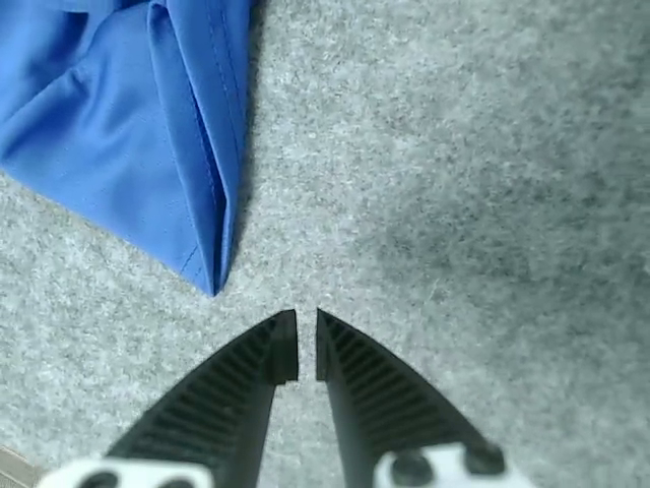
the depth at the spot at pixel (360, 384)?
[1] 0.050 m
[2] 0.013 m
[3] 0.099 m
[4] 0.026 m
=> 3
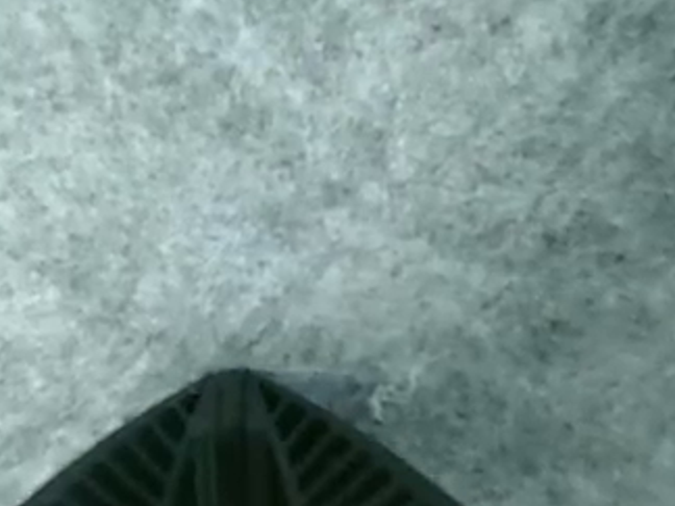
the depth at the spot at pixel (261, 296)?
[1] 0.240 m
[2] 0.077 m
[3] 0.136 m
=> 3
